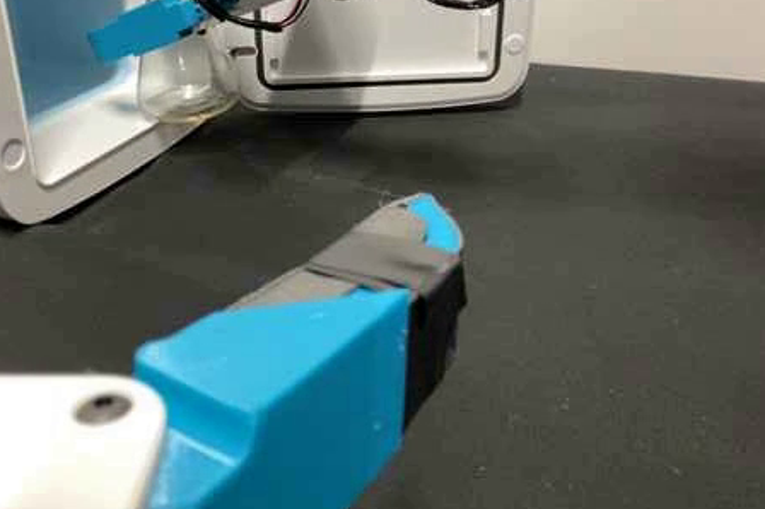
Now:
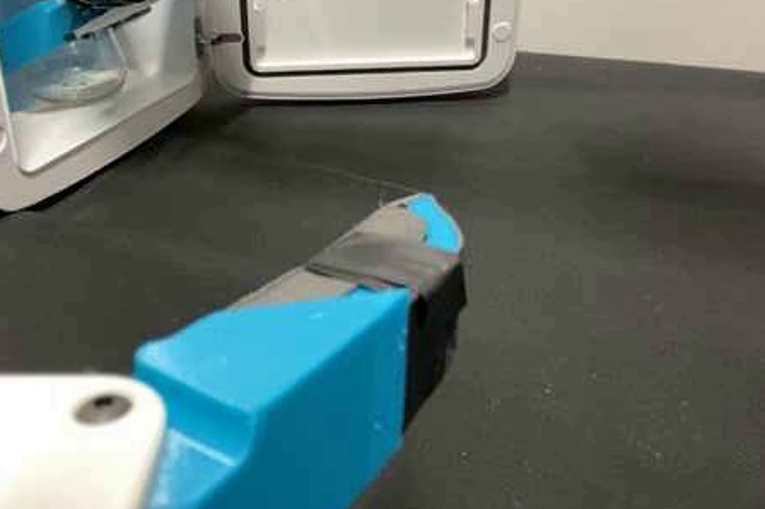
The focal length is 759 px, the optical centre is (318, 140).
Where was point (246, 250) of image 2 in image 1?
[260, 262]
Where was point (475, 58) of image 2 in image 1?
[488, 71]
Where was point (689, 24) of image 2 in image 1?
[703, 35]
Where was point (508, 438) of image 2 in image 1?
[523, 451]
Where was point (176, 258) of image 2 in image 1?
[191, 270]
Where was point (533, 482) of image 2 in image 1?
[549, 496]
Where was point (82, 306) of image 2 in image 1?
[98, 318]
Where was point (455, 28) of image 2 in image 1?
[468, 41]
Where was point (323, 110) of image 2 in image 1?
[336, 122]
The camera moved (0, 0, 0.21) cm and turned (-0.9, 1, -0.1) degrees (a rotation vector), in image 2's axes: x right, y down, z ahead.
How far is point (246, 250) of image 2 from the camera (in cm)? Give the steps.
Same point in image 1: (260, 262)
Lens distortion: small
Without the rotation = (260, 262) rotated by (0.9, -1, 0.1) degrees = (247, 250)
Shift in x = 247 − 246 = 1 px, too small to triangulate
Depth ≈ 41.0 cm
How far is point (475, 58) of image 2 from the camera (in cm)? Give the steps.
Same point in image 1: (488, 71)
Lens distortion: small
Without the rotation = (488, 71) rotated by (0.9, -1, 0.1) degrees = (475, 60)
Shift in y = 60 − 58 = 2 px, too small to triangulate
Depth ≈ 55.7 cm
